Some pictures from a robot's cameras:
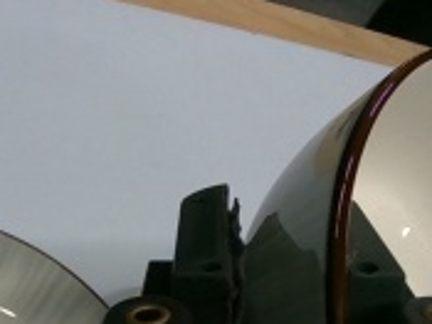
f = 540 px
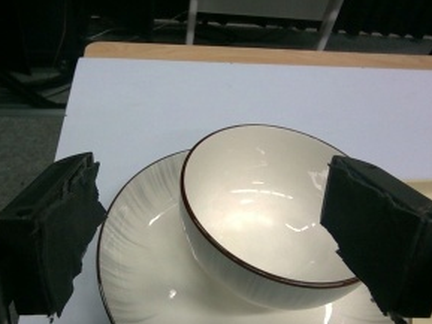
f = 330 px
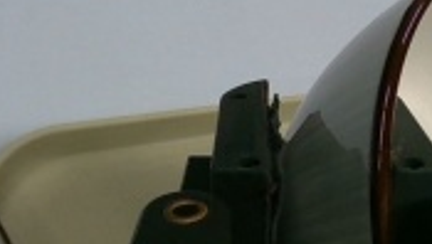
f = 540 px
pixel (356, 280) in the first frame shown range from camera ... 3.0 inches.
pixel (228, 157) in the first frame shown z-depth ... 13.3 inches.
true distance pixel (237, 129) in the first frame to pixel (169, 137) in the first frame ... 2.2 inches.
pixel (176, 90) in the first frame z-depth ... 14.1 inches.
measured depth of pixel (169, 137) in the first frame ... 12.8 inches.
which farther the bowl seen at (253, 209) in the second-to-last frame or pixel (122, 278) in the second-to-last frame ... The bowl seen at (253, 209) in the second-to-last frame.
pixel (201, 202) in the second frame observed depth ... 8.4 inches.
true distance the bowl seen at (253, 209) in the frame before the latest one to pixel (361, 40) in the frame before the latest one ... 97.2 inches.
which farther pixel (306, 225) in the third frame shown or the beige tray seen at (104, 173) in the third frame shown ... The beige tray seen at (104, 173) in the third frame shown.
